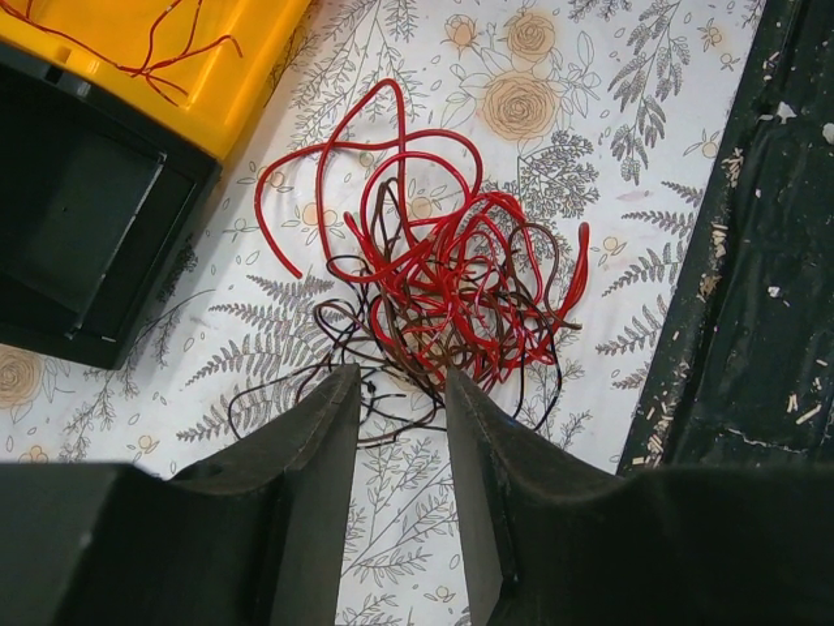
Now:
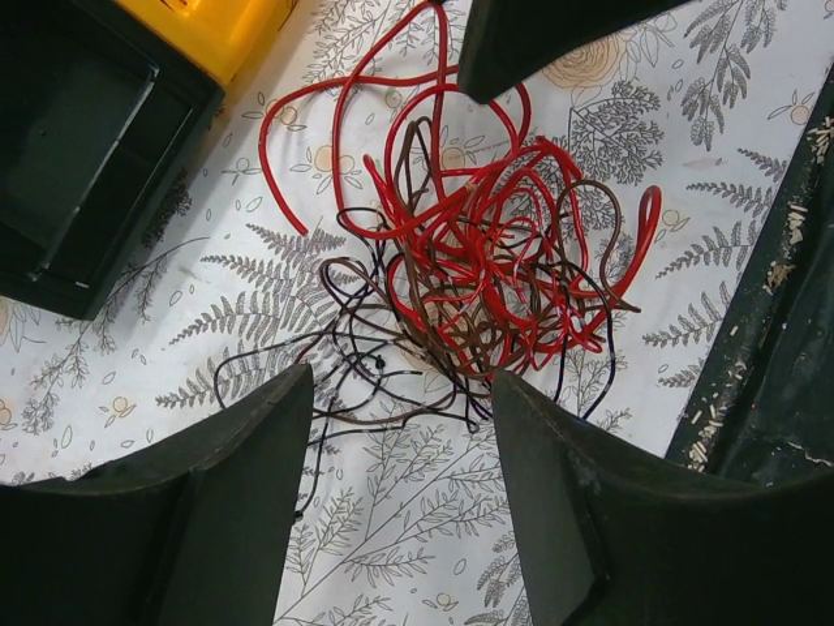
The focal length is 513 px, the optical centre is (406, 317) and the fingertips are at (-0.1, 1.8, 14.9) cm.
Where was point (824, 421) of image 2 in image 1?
[756, 408]
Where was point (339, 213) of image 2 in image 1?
[327, 261]
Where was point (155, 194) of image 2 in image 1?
[168, 257]
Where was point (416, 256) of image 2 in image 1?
[394, 294]
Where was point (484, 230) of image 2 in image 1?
[450, 267]
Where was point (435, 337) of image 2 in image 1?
[413, 362]
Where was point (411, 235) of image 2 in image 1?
[389, 277]
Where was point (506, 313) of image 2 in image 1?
[473, 337]
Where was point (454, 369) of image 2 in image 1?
[433, 388]
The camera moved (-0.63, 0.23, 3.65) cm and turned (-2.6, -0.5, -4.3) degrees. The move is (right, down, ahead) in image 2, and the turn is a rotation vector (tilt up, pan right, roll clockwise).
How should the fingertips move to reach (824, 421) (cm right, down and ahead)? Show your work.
In image 1: (756, 408)
Lens distortion: small
With the camera's turn undone = (756, 408) rotated by (2.6, 0.5, 4.3) degrees = (753, 411)
Disparity in x = 753 - 824 = -71 px
Pixels from centre = 753 - 406 = 347 px
Depth = (focal length × move right - pixels from centre × move ahead) / disparity = (513 × (-0.63) - 347 × 3.65) / (-71) = (-323.19 - 1266.55) / (-71) = -1589.74 / (-71) = 22.4 cm
Right of the camera ≈ 18.5 cm
Down from the camera ≈ 4.6 cm
Offset = (right, down, depth) - fingertips = (18.5, 4.6, 22.4) - (-0.1, 1.8, 14.9) = (18.6, 2.8, 7.5) cm
Between the fingers? no
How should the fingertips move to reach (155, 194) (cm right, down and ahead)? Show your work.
In image 1: (168, 257)
Lens distortion: small
With the camera's turn undone = (168, 257) rotated by (2.6, 0.5, 4.3) degrees = (178, 216)
Disparity in x = 178 - 155 = 23 px
Pixels from centre = 178 - 406 = -228 px
Depth = (focal length × move right - pixels from centre × move ahead) / disparity = (513 × (-0.63) - (-228) × 3.65) / 23 = (-323.19 - (-832.2)) / 23 = 509.01 / 23 = 22.1 cm
Right of the camera = (x - centre x) × depth / focal length = (155 - 406) × 22.1 / 513 = -10.8 cm
Down from the camera = (y - centre y) × depth / focal length = (194 - 317) × 22.1 / 513 = -5.3 cm
Offset = (right, down, depth) - fingertips = (-10.8, -5.3, 22.1) - (-0.1, 1.8, 14.9) = (-10.7, -7.1, 7.2) cm
Between the fingers? no
